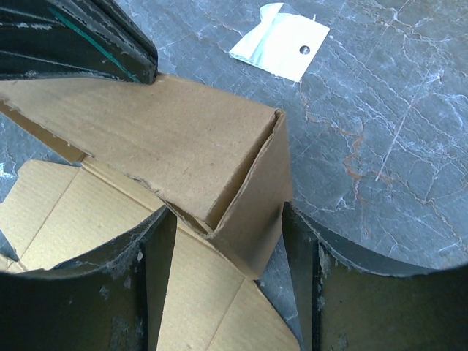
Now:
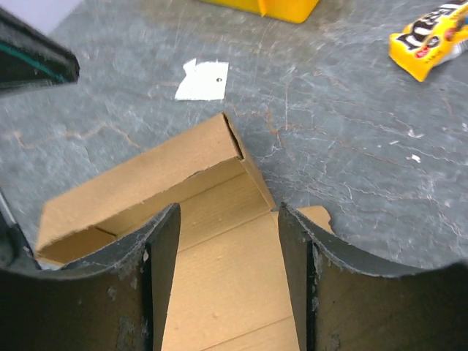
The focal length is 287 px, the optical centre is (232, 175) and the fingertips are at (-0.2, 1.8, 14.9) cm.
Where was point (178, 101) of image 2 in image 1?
[233, 59]
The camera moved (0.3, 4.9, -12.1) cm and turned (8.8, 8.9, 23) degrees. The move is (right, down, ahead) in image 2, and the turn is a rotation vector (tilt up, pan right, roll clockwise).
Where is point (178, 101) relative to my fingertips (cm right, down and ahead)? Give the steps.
Match in image 1: (233, 59)
Lens distortion: small
With the camera's turn undone = (233, 59) rotated by (-8.8, -8.9, -23) degrees = (154, 122)
Parallax in x = 154 - 178 = -24 px
Pixels from centre = 154 - 232 = -78 px
Depth = (focal length · move right - pixels from centre · move ahead) / parallax = (287 · 0.3 - (-78) · (-12.1)) / (-24) = (86.1 - 943.8) / (-24) = -857.7 / (-24) = 35.7 cm
Right of the camera = (x - centre x) · depth / focal length = (178 - 232) · 35.7 / 287 = -6.7 cm
Down from the camera = (y - centre y) · depth / focal length = (101 - 175) · 35.7 / 287 = -9.2 cm
From the fingertips = (right, down, depth) - fingertips = (-6.7, -9.2, 35.7) - (-0.2, 1.8, 14.9) = (-6.5, -11.0, 20.8) cm
Between the fingers? no
